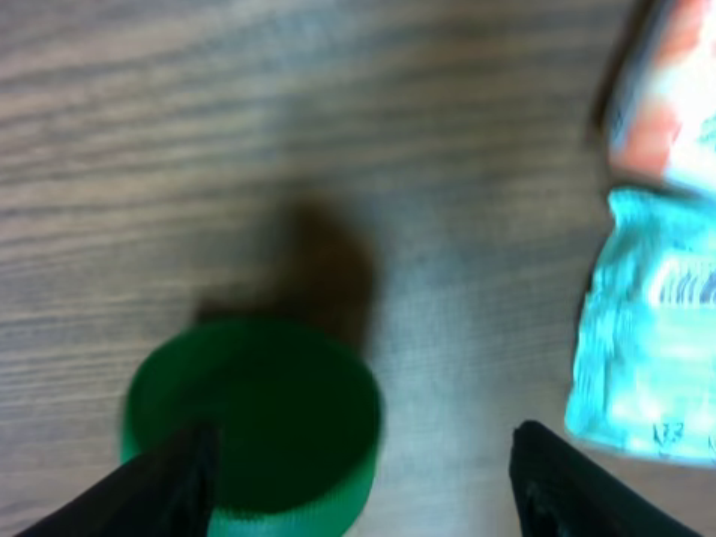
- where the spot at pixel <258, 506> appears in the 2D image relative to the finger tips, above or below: Below.
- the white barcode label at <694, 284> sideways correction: Right: 8.0 centimetres.
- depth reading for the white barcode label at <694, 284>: 11.9 centimetres.
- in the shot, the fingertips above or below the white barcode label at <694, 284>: Below.
